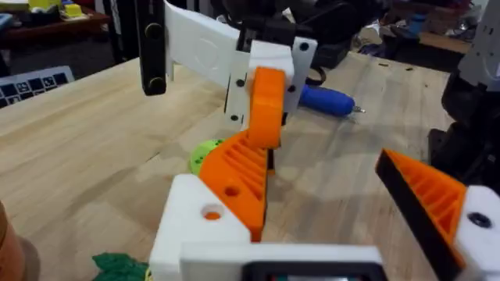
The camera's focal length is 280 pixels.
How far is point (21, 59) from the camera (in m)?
2.915
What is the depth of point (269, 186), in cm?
40.2
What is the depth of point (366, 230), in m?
0.353
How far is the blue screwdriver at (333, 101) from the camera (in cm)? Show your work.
True size ≈ 4.6 cm
Opposite edges: (330, 113), (336, 90)
Size in the image = √((336 - 330)² + (113 - 90)²) = 24 px
Depth = focal length × true size / size in the image = 280 × 4.6 / 24 = 53.7 cm
